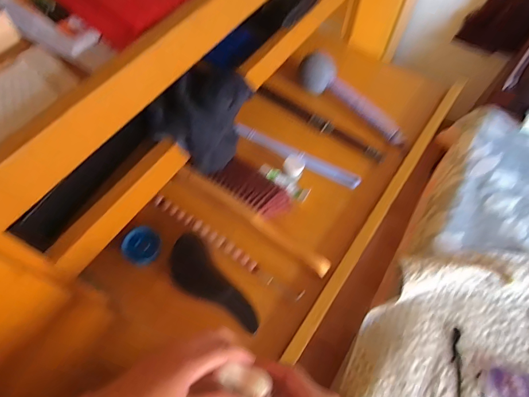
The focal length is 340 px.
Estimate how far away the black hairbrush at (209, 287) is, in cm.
51.6
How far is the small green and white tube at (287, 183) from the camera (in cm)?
61.0
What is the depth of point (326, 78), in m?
0.655
